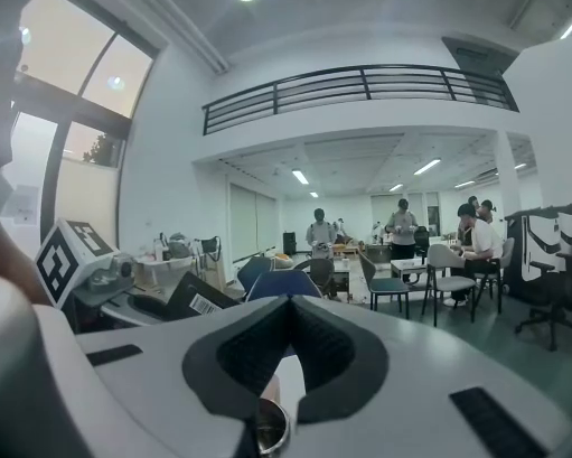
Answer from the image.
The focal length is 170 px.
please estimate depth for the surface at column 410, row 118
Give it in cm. 187.9 centimeters or so.
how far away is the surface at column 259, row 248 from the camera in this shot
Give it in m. 6.247 meters.
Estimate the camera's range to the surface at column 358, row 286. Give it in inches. I'd estimate 122.6 inches.
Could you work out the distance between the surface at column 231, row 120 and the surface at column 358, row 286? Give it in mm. That's roughly 4183 millimeters.
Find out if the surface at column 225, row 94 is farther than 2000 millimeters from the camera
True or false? True
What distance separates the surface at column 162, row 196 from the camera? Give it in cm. Close to 252.5 centimeters.
